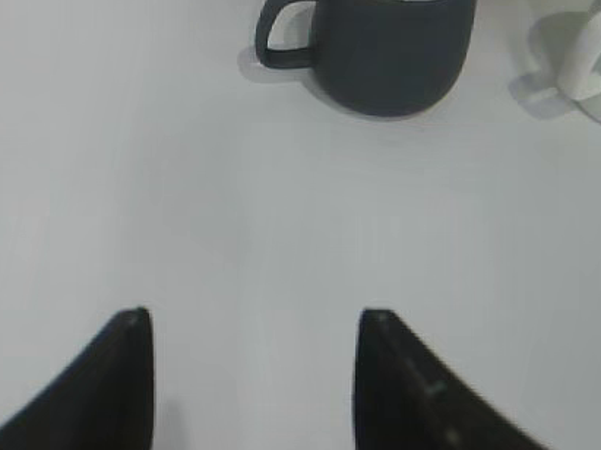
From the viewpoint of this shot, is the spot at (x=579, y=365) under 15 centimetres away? no
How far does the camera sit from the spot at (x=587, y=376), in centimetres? The spot at (x=587, y=376) is at a depth of 32.9 centimetres.
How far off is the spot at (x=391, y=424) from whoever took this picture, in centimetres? The spot at (x=391, y=424) sits 10.0 centimetres from the camera.
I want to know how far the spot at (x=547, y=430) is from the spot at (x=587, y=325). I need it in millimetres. The Euclidean distance from the spot at (x=547, y=430) to the spot at (x=587, y=325) measures 58 millimetres.
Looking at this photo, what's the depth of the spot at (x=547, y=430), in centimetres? The spot at (x=547, y=430) appears at a camera distance of 31.2 centimetres.
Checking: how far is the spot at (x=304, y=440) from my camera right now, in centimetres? The spot at (x=304, y=440) appears at a camera distance of 29.8 centimetres.
